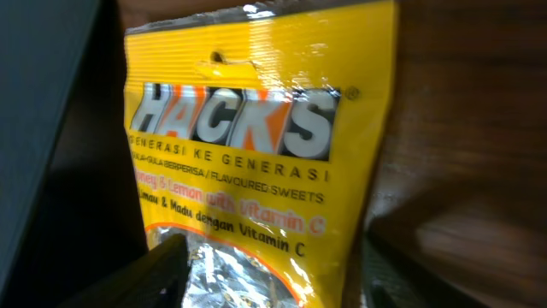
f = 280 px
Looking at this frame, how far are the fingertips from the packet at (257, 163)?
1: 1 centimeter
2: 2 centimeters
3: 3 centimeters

3

